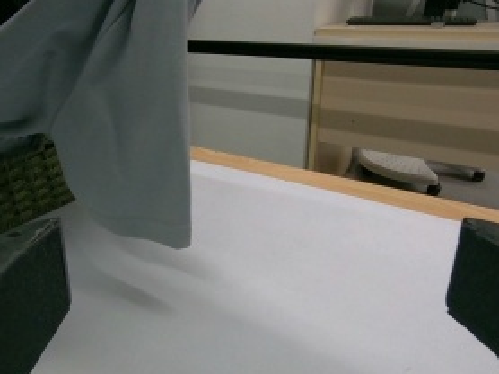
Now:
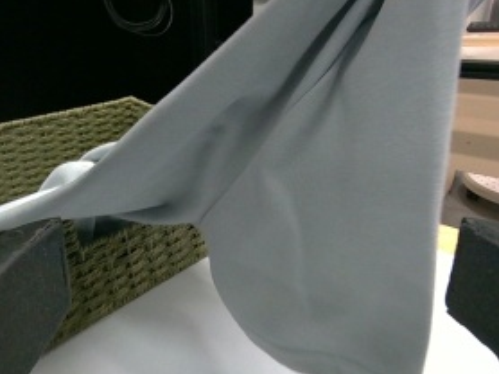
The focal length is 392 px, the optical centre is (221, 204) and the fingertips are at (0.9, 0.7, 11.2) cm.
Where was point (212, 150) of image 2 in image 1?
[50, 69]
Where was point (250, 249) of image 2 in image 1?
[84, 141]
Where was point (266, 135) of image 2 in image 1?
[86, 60]
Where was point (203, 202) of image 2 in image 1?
[50, 112]
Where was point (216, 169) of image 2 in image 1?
[55, 84]
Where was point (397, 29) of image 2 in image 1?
out of view
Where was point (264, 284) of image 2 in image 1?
[97, 167]
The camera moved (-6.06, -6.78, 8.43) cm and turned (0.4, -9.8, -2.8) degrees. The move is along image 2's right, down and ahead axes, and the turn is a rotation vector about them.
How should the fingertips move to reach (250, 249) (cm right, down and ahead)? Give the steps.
Match in image 1: (84, 141)
Lens distortion: small
Without the rotation = (84, 141) rotated by (-0.4, 9.8, 2.8) degrees = (159, 142)
Parallax in y = 142 - 249 = -107 px
Pixels from centre = 142 - 204 = -62 px
Depth = (focal length * move down - pixels from centre * move ahead) / parallax = (392 * (-6.78) - (-62) * 8.43) / (-107) = (-2657.76 - (-522.66)) / (-107) = -2135.1 / (-107) = 20.0 cm
Right of the camera = (x - centre x) * depth / focal length = (250 - 221) * 20.0 / 392 = 1.5 cm
Down from the camera = (y - centre y) * depth / focal length = (249 - 204) * 20.0 / 392 = 2.3 cm
Offset = (right, down, depth) - fingertips = (1.5, 2.3, 20.0) - (0.9, 0.7, 11.2) = (0.6, 1.6, 8.8) cm
Between the fingers? no
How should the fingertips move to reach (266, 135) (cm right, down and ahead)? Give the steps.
Match in image 1: (86, 60)
Lens distortion: small
Without the rotation = (86, 60) rotated by (-0.4, 9.8, 2.8) degrees = (164, 64)
Parallax in x = 164 - 266 = -102 px
Pixels from centre = 164 - 221 = -57 px
Depth = (focal length * move right - pixels from centre * move ahead) / parallax = (392 * (-6.06) - (-57) * 8.43) / (-102) = (-2375.52 - (-480.51)) / (-102) = -1895.01 / (-102) = 18.6 cm
Right of the camera = (x - centre x) * depth / focal length = (266 - 221) * 18.6 / 392 = 2.1 cm
Down from the camera = (y - centre y) * depth / focal length = (135 - 204) * 18.6 / 392 = -3.3 cm
Offset = (right, down, depth) - fingertips = (2.1, -3.3, 18.6) - (0.9, 0.7, 11.2) = (1.2, -4.0, 7.4) cm
Between the fingers? no
